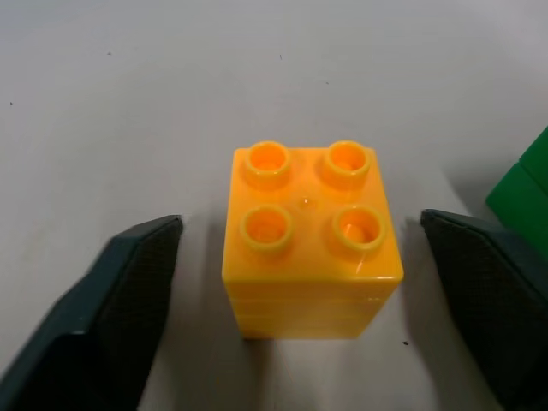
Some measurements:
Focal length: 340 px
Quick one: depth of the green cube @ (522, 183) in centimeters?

9.1 cm

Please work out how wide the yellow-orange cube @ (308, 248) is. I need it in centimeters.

3.3 cm

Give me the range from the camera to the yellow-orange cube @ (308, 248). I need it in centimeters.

6.5 cm

